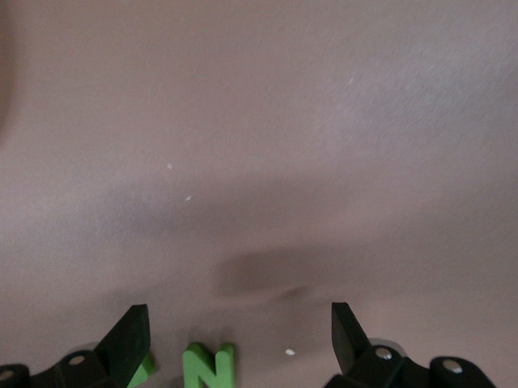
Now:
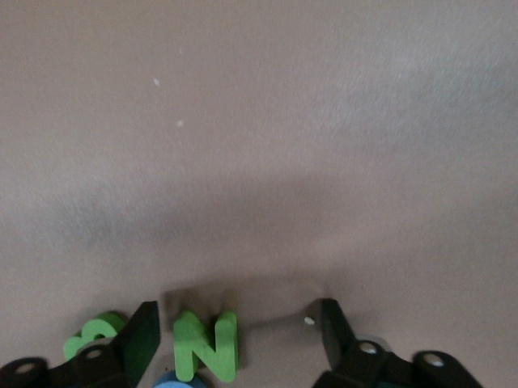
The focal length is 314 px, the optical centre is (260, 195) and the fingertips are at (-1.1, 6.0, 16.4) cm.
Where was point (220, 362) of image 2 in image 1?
[220, 384]
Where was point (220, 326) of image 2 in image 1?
[220, 356]
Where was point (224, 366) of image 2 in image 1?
[223, 387]
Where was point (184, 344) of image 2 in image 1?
[191, 370]
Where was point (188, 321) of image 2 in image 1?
[194, 352]
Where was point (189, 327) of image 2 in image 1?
[195, 357]
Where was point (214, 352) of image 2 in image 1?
[215, 376]
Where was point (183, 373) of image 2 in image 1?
out of view
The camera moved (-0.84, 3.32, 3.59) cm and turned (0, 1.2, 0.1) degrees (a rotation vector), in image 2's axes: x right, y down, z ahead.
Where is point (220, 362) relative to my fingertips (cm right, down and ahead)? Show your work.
Match in image 1: (220, 384)
Lens distortion: small
With the camera's turn undone = (220, 384) rotated by (0, -1.2, -0.1) degrees = (214, 385)
Parallax in y = 385 − 362 = 23 px
Pixels from centre = 385 − 195 = 190 px
Depth = (focal length × move down − pixels from centre × move ahead) ÷ parallax = (314 × 3.32 − 190 × 3.59) ÷ 23 = (1042.48 − 682.1) ÷ 23 = 360.38 ÷ 23 = 15.7 cm
Right of the camera = (x − centre x) × depth ÷ focal length = (220 − 260) × 15.7 ÷ 314 = -2.0 cm
Down from the camera = (y − centre y) × depth ÷ focal length = (362 − 195) × 15.7 ÷ 314 = 8.3 cm
From the fingertips = (right, down, depth) − fingertips = (-2.0, 8.3, 15.7) − (-1.1, 6.0, 16.4) = (-0.9, 2.3, -0.7) cm
Would closing now pinch that exact spot? no
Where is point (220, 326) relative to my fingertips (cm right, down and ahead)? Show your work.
Match in image 1: (220, 356)
Lens distortion: small
With the camera's turn undone = (220, 356) rotated by (0, -1.2, -0.1) degrees = (214, 357)
Parallax in y = 357 − 326 = 31 px
Pixels from centre = 357 − 195 = 162 px
Depth = (focal length × move down − pixels from centre × move ahead) ÷ parallax = (314 × 3.32 − 162 × 3.59) ÷ 31 = (1042.48 − 581.58) ÷ 31 = 460.9 ÷ 31 = 14.9 cm
Right of the camera = (x − centre x) × depth ÷ focal length = (220 − 260) × 14.9 ÷ 314 = -1.9 cm
Down from the camera = (y − centre y) × depth ÷ focal length = (326 − 195) × 14.9 ÷ 314 = 6.2 cm
From the fingertips = (right, down, depth) − fingertips = (-1.9, 6.2, 14.9) − (-1.1, 6.0, 16.4) = (-0.8, 0.2, -1.5) cm
Would closing now pinch that exact spot? yes
